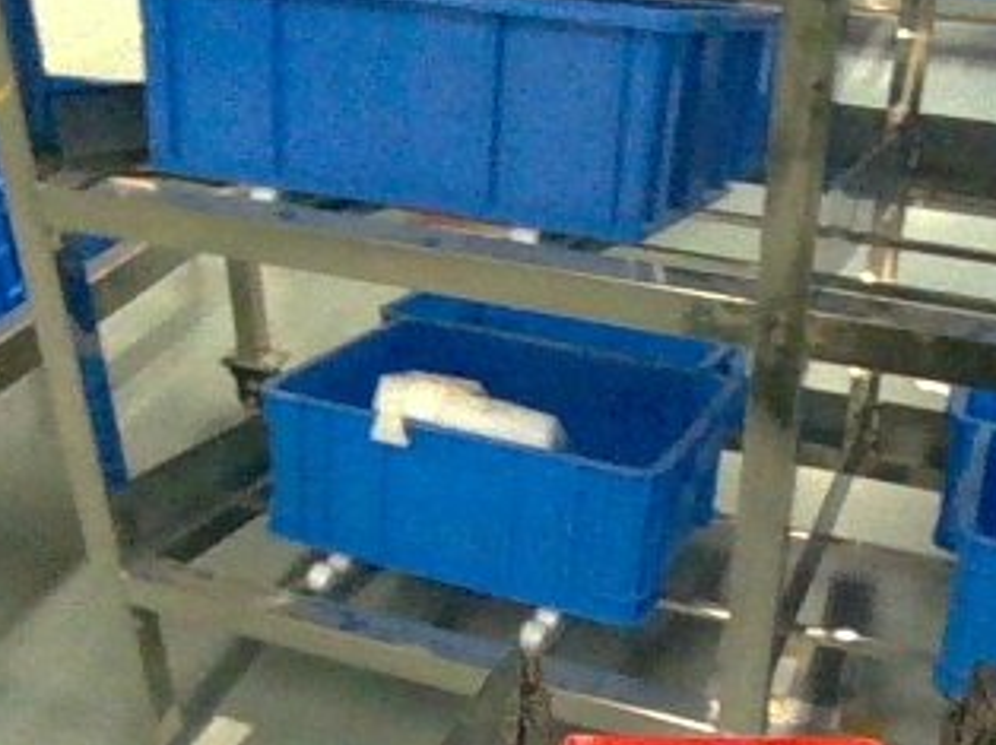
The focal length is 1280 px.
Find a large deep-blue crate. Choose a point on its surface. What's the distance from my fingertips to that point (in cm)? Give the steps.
Where the fingertips would meet: at (724, 712), depth ≈ 10.1 cm
Large deep-blue crate: at (575, 527), depth ≈ 121.1 cm
Forward = object depth - fingertip depth = 121.1 - 10.1 = 111.0 cm
Right of the fingertips ≈ -4.2 cm
Down from the fingertips ≈ 7.6 cm
Total distance = sqrt(forward^2 + right^2 + down^2) = sqrt(111.0^2 + (-4.2)^2 + 7.6^2) = 111.3 cm
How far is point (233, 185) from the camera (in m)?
1.094
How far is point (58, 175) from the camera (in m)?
1.088
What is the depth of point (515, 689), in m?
0.092
